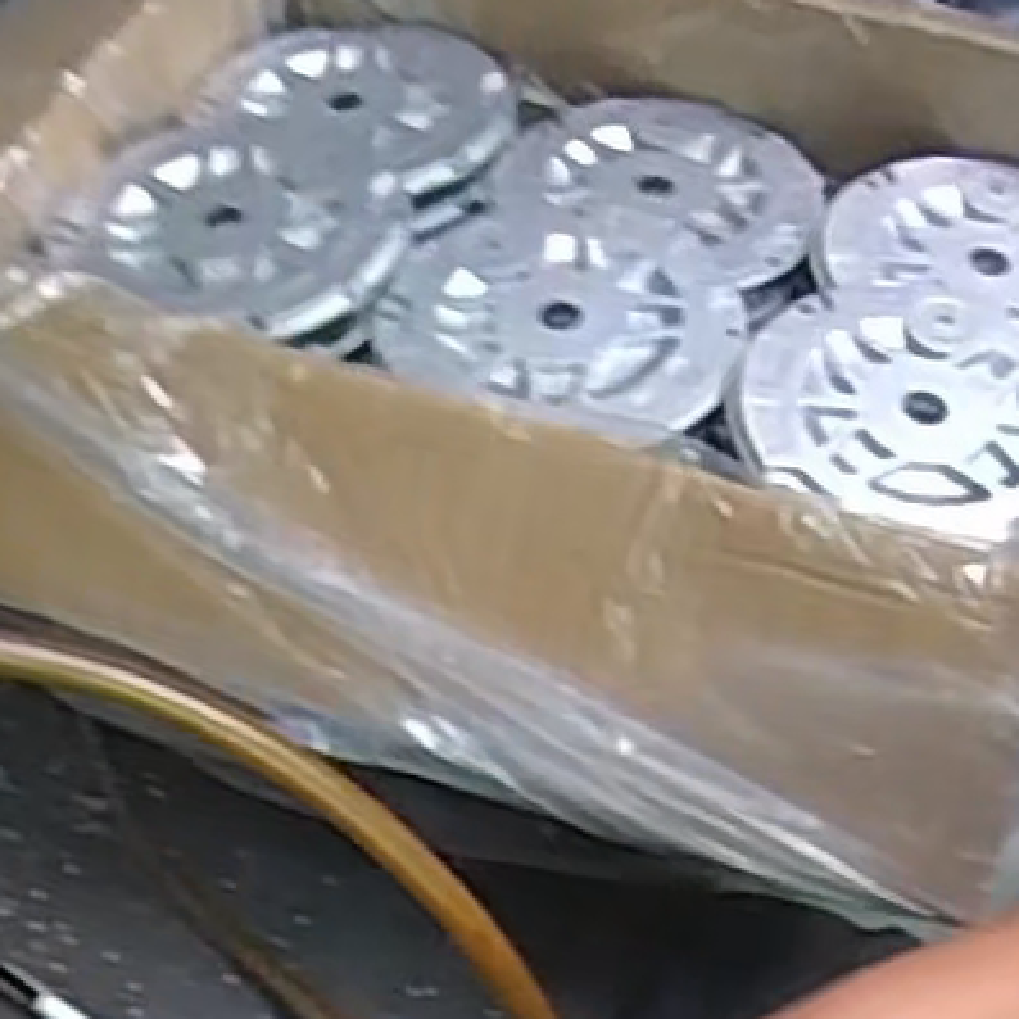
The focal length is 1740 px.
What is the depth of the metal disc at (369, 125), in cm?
75.3
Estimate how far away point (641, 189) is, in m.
0.725
